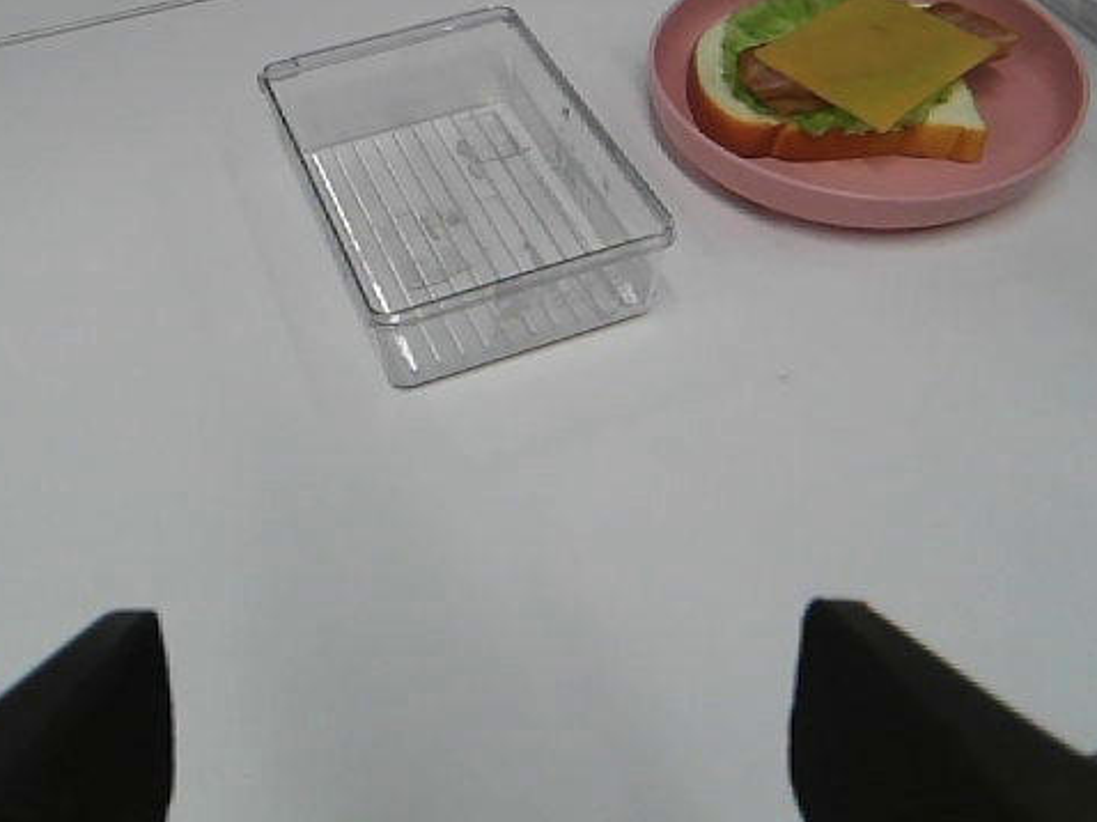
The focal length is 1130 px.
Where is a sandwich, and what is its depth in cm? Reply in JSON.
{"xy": [820, 70], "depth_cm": 55.4}
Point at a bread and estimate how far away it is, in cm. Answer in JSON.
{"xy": [953, 132], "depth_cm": 54.0}
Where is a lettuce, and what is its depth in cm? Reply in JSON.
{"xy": [781, 12], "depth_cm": 59.5}
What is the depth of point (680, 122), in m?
0.55
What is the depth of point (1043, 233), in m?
0.52
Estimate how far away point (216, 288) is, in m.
0.52
